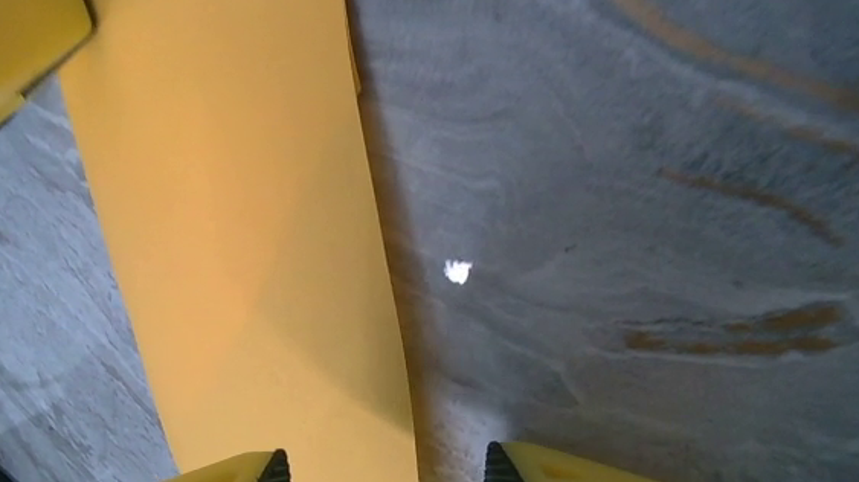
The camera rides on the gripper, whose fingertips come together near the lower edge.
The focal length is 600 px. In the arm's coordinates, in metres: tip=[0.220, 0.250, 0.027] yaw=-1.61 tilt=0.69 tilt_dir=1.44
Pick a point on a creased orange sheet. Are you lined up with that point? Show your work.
Creased orange sheet: at (211, 87)
Going straight down, the gripper lands at: (439, 426)
Gap right in the image ≈ -0.049 m
Gap up in the image ≈ 0.055 m
Image right, in the arm's axes = (cos(yaw), sin(yaw)) = (cos(-1.61), sin(-1.61)) = (-0.039, -0.999)
Image up, in the arm's axes = (-sin(yaw), cos(yaw)) = (0.999, -0.039)
Move = gap right · image right + gap up · image up = -0.049 · (-0.039, -0.999) + 0.055 · (0.999, -0.039) = (0.057, 0.047) m
New position = tip + move = (0.220, 0.250) + (0.057, 0.047) = (0.277, 0.297) m
Distance to move = √(0.057² + 0.047²) = 0.074 m
Lined up (within 0.02 m)? 0.074 ≥ 0.02, so no
